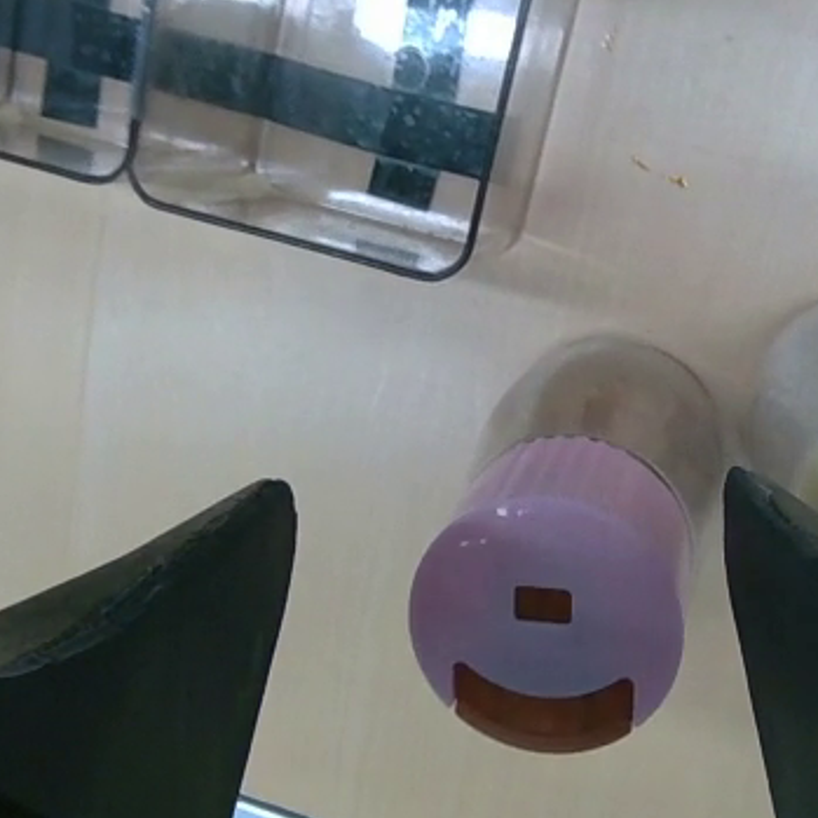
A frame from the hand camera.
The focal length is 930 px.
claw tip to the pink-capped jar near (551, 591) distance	0.7 in.
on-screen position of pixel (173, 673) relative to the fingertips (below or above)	Below.
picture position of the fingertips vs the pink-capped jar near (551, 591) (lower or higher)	Higher.
